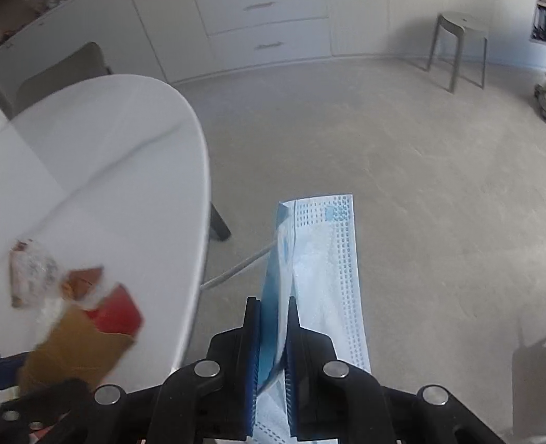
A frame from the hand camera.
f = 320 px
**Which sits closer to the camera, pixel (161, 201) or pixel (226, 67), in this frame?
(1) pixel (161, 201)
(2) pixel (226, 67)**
(1) pixel (161, 201)

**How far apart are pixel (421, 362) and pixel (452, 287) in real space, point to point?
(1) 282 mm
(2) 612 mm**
(1) 282 mm

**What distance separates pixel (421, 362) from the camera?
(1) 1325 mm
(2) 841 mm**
(2) 841 mm

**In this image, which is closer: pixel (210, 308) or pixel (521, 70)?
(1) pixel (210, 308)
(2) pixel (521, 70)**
(1) pixel (210, 308)

